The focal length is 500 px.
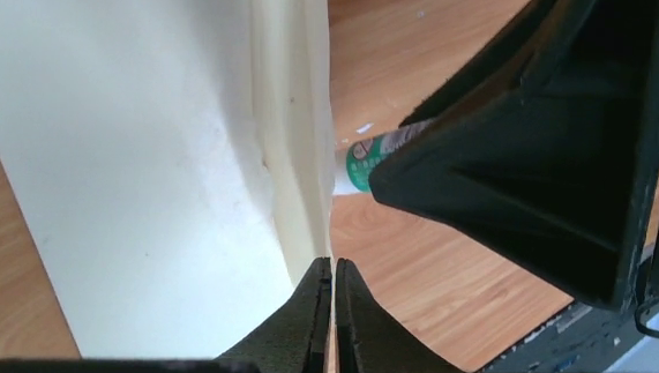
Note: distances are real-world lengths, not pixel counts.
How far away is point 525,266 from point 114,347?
161 mm

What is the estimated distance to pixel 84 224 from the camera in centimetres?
17.7

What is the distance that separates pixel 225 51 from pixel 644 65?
137 millimetres

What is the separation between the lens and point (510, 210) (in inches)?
5.22

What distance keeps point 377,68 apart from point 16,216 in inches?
5.79

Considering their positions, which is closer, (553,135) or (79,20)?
(553,135)

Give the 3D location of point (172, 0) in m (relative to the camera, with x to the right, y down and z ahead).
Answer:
(-0.051, -0.061, 0.166)

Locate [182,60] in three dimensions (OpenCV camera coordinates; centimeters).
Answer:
(-5.1, -4.3, 17.4)

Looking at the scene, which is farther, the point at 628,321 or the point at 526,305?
the point at 628,321

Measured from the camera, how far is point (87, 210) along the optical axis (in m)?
0.176

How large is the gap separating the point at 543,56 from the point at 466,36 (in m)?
0.161

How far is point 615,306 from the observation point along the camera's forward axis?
0.375ft

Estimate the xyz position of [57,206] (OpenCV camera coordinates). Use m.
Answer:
(-0.093, 0.007, 0.170)

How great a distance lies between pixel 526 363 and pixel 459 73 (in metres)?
0.308

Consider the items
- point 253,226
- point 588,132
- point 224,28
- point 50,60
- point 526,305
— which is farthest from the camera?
point 526,305

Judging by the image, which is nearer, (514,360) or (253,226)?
(253,226)

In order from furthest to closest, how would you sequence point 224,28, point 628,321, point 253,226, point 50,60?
point 628,321, point 253,226, point 224,28, point 50,60

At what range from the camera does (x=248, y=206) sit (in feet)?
0.681

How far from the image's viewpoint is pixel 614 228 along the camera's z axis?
10.8 cm

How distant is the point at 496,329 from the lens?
0.341 meters

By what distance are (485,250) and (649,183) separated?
0.222 m

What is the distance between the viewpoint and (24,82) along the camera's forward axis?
0.503 feet

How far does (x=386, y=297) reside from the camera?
27.1 cm
